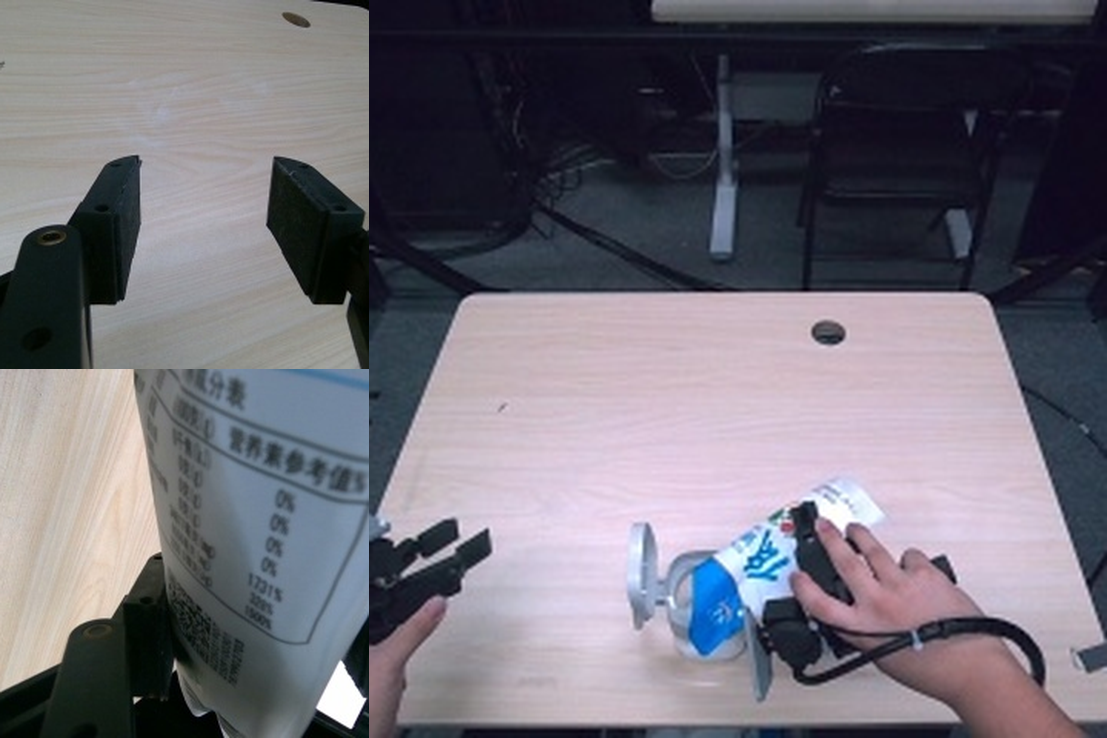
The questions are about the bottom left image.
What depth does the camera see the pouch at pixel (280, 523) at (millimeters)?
47 mm.

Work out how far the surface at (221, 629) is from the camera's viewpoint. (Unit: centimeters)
6.6 cm.

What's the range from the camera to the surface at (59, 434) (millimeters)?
186 mm.

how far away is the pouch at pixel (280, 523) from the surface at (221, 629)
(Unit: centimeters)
2.8 cm.

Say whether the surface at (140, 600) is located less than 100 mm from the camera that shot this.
Yes.

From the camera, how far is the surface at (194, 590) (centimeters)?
6.7 cm.

